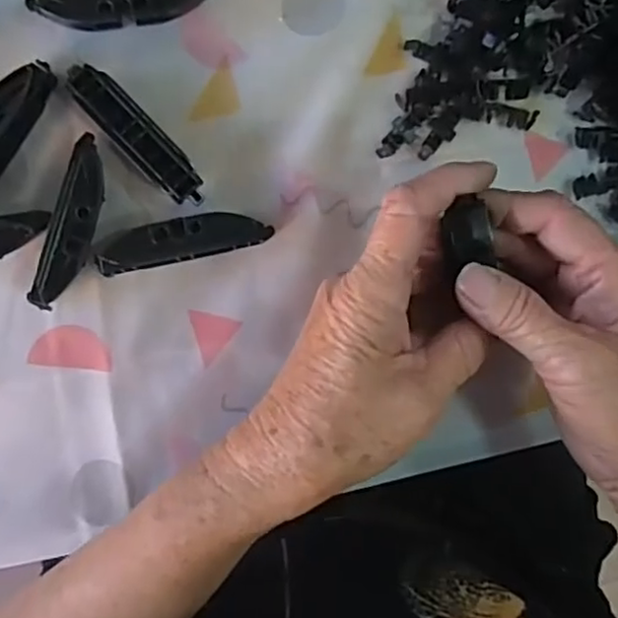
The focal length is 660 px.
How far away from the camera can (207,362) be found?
32.7cm

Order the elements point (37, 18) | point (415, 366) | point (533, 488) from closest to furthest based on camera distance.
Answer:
point (415, 366), point (37, 18), point (533, 488)

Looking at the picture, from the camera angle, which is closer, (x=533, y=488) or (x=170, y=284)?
(x=170, y=284)

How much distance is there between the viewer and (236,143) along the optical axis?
31.5cm

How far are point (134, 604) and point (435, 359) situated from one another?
0.14 metres

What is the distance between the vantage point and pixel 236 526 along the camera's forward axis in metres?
0.26

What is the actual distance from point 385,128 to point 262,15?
8.3cm

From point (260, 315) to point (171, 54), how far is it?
135 millimetres

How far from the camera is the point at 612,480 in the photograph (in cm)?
27.7

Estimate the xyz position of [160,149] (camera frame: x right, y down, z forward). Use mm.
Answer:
(-69, -76, 302)

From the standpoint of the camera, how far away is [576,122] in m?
0.33

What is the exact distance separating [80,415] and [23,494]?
4.8cm

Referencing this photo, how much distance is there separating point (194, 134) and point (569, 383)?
0.20m

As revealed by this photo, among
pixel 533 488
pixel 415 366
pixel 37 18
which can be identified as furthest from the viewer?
pixel 533 488

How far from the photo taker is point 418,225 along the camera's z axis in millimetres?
246

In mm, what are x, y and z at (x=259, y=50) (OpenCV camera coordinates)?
(-24, -129, 313)

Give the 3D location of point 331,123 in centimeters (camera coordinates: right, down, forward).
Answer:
(1.1, -9.4, 31.9)

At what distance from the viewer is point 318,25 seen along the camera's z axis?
313mm

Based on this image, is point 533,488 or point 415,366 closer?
point 415,366

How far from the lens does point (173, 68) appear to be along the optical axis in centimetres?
31.2

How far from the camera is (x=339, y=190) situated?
0.32m

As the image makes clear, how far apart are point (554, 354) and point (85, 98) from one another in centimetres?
22.8
